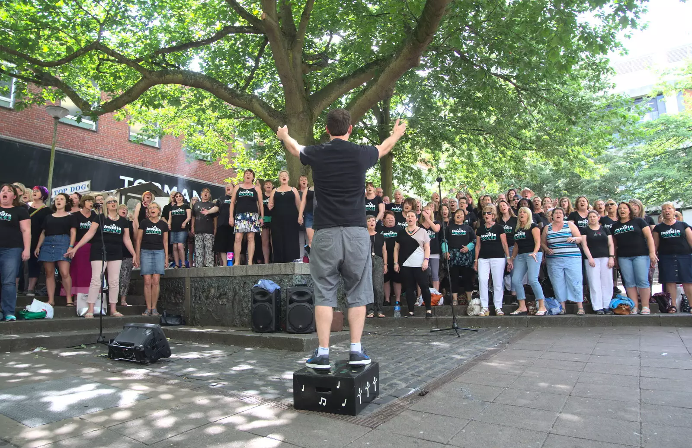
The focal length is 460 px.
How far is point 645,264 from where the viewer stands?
27.8 ft

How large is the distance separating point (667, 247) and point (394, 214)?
5.34 metres

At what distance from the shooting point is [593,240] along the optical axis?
8.78 m

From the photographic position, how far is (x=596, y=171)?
1959 centimetres

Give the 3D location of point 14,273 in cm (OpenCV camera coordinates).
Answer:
(-533, 79, 741)

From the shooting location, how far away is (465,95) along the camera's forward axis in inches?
523

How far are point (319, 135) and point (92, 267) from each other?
9.98m

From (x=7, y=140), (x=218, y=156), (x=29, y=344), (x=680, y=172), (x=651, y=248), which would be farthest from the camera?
(x=680, y=172)

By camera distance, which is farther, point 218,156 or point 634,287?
point 218,156

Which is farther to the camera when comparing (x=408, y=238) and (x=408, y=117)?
(x=408, y=117)

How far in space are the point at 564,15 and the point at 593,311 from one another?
17.7 feet

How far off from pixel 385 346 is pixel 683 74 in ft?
94.0

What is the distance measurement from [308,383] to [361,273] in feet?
3.19

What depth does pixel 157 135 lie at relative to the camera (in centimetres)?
1836

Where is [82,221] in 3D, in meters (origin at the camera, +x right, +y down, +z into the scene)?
(-5.05, -0.05, 8.84)

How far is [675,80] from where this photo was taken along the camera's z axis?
1062 inches

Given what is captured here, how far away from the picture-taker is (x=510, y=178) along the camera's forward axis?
23562 millimetres

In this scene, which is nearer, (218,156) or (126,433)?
(126,433)

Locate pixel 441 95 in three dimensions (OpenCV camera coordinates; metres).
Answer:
(3.14, -4.23, 15.09)

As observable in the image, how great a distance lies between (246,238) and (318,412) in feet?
21.8

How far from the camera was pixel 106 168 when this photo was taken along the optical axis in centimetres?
1945

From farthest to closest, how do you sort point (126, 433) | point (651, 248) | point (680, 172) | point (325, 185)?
point (680, 172), point (651, 248), point (325, 185), point (126, 433)

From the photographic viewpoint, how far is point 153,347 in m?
5.71
